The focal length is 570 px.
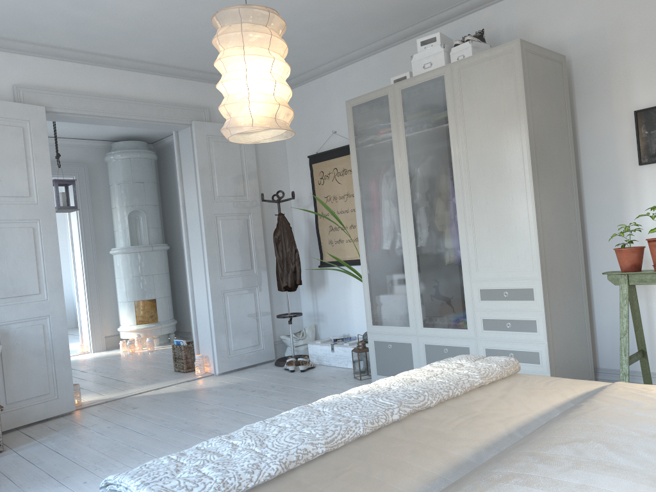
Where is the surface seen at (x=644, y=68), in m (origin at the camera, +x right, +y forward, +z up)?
(1.96, 3.51, 1.16)

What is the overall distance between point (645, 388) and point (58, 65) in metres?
4.57

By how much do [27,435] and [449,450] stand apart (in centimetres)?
351

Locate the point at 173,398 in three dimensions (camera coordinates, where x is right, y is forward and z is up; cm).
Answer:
(-123, 452, -113)

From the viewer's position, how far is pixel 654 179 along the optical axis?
11.5 feet

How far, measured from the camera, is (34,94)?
4.30 m

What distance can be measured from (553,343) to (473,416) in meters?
2.03

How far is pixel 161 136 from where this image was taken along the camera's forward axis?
774 centimetres

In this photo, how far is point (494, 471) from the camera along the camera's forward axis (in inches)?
43.7

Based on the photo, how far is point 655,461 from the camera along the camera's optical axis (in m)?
1.05

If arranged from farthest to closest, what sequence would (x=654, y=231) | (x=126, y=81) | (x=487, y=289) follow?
1. (x=126, y=81)
2. (x=487, y=289)
3. (x=654, y=231)

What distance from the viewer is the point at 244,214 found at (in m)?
5.51

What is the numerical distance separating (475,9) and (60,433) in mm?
4246

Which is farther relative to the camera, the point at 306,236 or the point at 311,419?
the point at 306,236

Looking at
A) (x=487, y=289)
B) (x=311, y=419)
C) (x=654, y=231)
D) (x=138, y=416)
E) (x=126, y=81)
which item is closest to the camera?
(x=311, y=419)

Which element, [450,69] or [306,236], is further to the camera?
[306,236]

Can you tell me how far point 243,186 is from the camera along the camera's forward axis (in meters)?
5.53

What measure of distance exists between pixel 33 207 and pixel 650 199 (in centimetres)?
424

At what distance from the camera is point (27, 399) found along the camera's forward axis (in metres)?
4.08

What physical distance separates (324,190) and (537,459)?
4.62 m

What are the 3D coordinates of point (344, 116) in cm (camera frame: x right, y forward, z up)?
(16, 538, 132)

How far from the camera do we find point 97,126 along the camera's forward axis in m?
6.89

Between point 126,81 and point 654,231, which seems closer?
point 654,231
